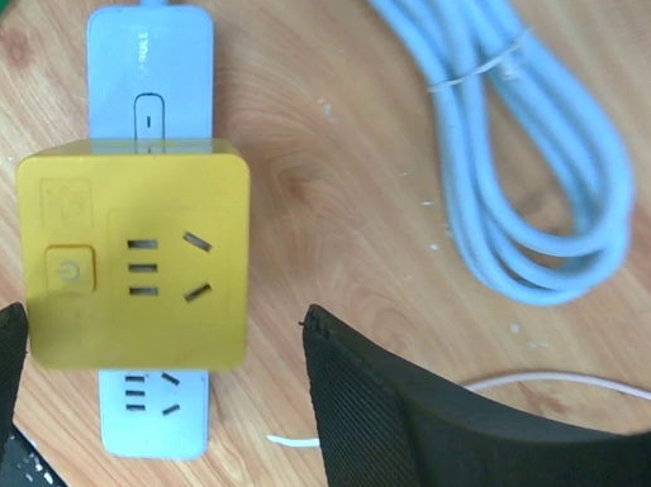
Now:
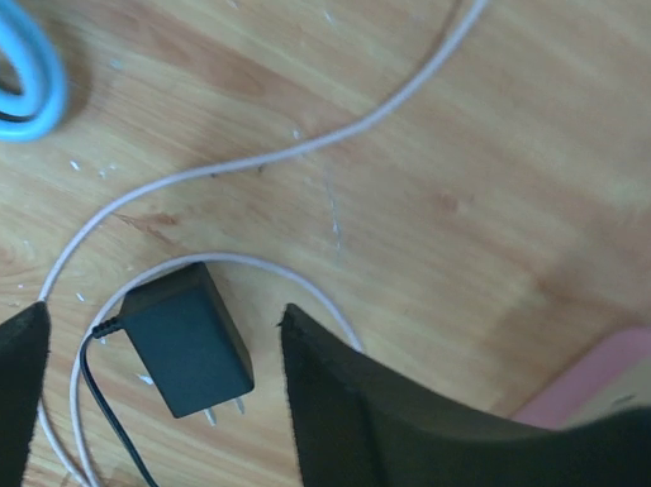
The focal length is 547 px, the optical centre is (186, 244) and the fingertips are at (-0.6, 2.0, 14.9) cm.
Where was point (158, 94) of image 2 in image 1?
[624, 310]
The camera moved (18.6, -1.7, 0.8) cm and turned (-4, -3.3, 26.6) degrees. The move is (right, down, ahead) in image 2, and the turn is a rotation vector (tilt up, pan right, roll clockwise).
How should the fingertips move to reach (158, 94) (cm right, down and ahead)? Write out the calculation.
In image 1: (624, 310)
Lens distortion: small
Corrected for the turn = (624, 310) rotated by (4, 3.3, -26.6) degrees = (654, 54)
Parallax in x = 654 - 158 = 496 px
Pixels from centre = 654 - 186 = 468 px
Depth = (focal length * move right - pixels from centre * move ahead) / parallax = (547 * 18.6 - 468 * 0.8) / 496 = (10174.2 - 374.4) / 496 = 9799.8 / 496 = 19.8 cm
Right of the camera = (x - centre x) * depth / focal length = (158 - 186) * 19.8 / 547 = -1.0 cm
Down from the camera = (y - centre y) * depth / focal length = (94 - 244) * 19.8 / 547 = -5.4 cm
From the fingertips = (right, down, depth) - fingertips = (-1.0, -5.4, 19.8) - (-0.6, 2.0, 14.9) = (-0.4, -7.4, 4.9) cm
Between the fingers? no
